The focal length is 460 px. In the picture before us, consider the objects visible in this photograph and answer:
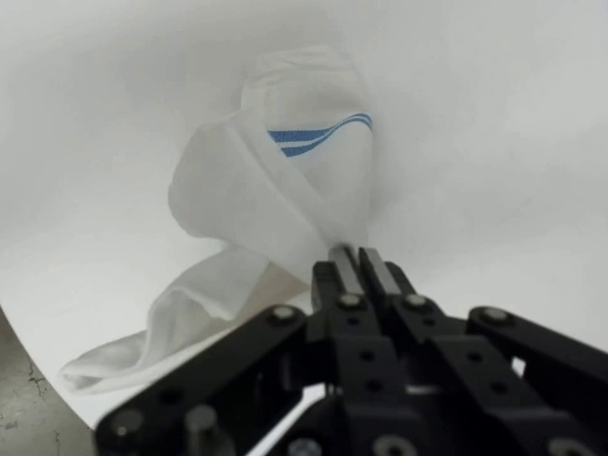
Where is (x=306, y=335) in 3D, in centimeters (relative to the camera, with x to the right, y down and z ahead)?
(0.0, 2.8, 12.1)

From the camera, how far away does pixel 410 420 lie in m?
0.079

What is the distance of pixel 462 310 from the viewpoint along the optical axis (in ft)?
1.628

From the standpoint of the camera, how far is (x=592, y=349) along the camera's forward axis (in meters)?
0.116

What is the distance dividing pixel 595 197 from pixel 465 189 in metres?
0.136

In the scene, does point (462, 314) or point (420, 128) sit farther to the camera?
point (462, 314)

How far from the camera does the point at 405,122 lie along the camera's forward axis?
0.424m

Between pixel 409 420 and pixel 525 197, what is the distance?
44.0cm

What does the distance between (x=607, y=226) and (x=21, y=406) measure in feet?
4.659

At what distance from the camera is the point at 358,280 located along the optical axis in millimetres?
150

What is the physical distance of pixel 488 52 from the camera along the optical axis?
41.9 cm

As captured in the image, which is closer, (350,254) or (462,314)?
(350,254)

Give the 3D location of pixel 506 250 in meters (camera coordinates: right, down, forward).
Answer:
(0.202, 0.023, 0.484)

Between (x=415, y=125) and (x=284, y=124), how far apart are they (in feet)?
0.408

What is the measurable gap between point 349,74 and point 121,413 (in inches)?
14.03

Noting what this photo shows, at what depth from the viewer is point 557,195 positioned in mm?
473

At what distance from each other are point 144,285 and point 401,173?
0.856 ft

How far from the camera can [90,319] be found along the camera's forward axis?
42.7cm

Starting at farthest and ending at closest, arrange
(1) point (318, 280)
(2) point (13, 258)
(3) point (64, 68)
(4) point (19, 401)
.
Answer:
(4) point (19, 401)
(2) point (13, 258)
(3) point (64, 68)
(1) point (318, 280)

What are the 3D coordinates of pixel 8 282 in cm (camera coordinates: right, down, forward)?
(-26.8, 4.9, 40.3)

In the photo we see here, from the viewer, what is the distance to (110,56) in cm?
36.5

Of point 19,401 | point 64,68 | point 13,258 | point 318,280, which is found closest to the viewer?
point 318,280

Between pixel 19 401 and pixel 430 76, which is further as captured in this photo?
pixel 19 401
